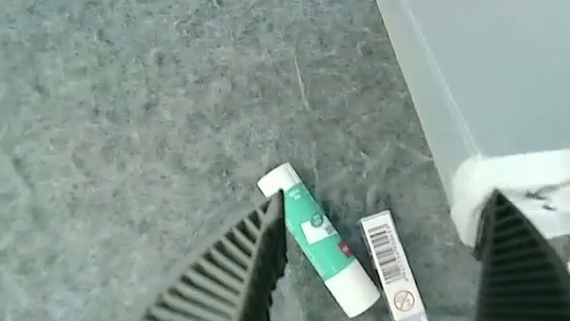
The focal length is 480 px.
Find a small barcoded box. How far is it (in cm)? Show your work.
Location: (393, 262)
Edge pixels: (380, 279), (410, 269)
Apparent span = √((410 − 380)² + (279 − 269)²) = 32 px
Physical span ≈ 1.6 cm
Depth = focal length × physical span ÷ apparent span = 480 × 1.6 ÷ 32 = 24.0 cm
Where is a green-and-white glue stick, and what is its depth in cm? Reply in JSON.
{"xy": [320, 239], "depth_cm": 23.7}
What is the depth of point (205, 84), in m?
0.263
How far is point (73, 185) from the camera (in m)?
0.248
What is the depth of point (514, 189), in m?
0.139
